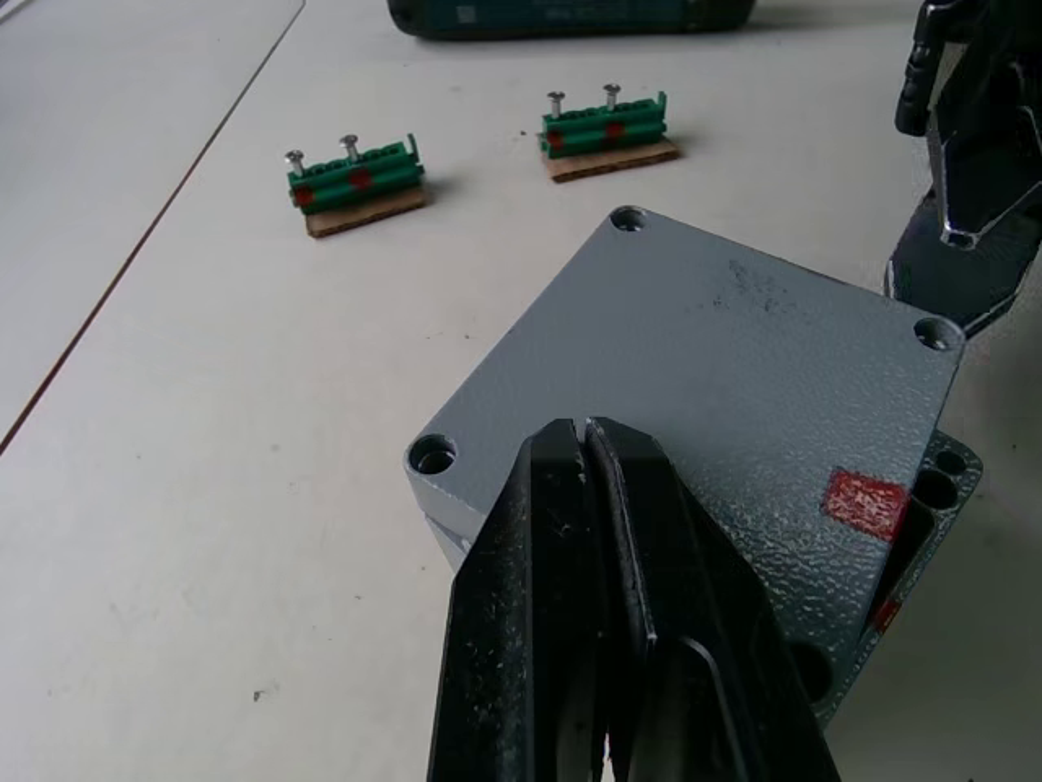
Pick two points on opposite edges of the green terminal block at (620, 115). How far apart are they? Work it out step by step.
Actual size ≈ 4.6 cm
Endpoints: (542, 127), (665, 109)
Apparent size = √((665 − 542)² + (127 − 109)²) = 124 px
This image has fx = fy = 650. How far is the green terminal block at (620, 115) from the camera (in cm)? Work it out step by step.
Depth = focal length × actual size ÷ apparent size = 650 × 4.6 ÷ 124 = 24.1 cm
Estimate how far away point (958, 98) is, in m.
0.147
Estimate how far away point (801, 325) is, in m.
0.122
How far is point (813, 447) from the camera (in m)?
0.107
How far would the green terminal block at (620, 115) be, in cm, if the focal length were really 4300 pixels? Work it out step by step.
Depth = focal length × actual size ÷ apparent size = 4300 × 4.6 ÷ 124 = 159.5 cm
